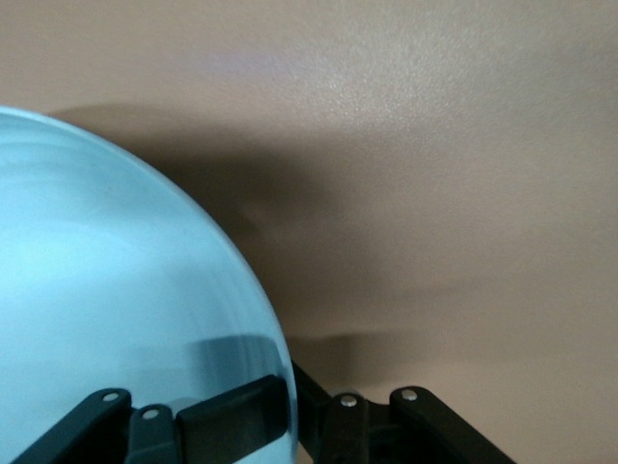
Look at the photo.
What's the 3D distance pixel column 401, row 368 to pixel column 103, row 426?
0.119 meters.
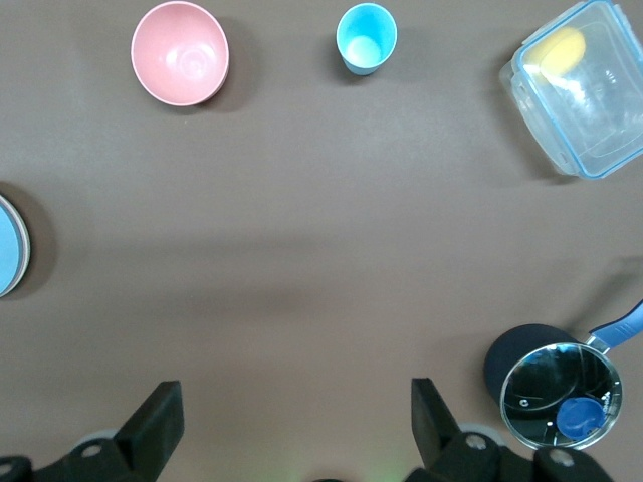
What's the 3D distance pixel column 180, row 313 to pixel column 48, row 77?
0.417 meters.
